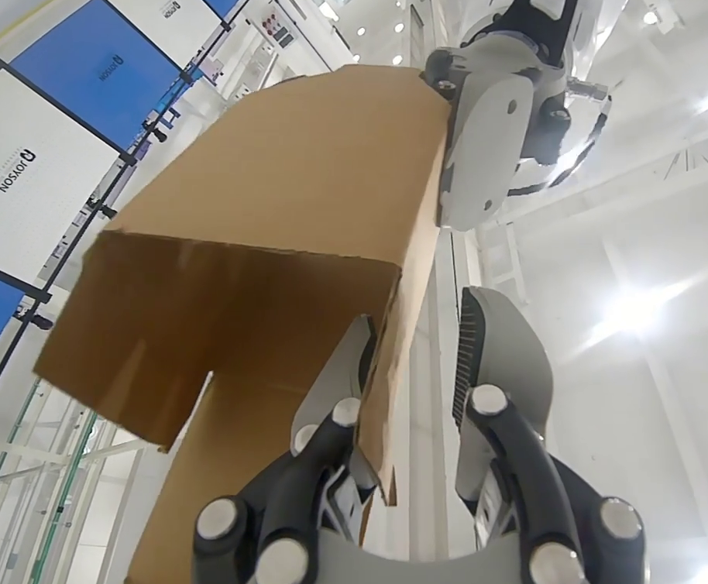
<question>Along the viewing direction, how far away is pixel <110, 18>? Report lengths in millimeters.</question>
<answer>3905 mm.</answer>
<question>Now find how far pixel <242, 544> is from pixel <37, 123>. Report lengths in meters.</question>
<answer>4.188 m.</answer>
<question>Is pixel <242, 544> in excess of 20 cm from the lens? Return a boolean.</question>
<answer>False</answer>
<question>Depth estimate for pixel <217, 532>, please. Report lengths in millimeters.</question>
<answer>69 mm.</answer>
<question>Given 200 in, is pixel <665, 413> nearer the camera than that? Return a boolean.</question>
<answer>True</answer>
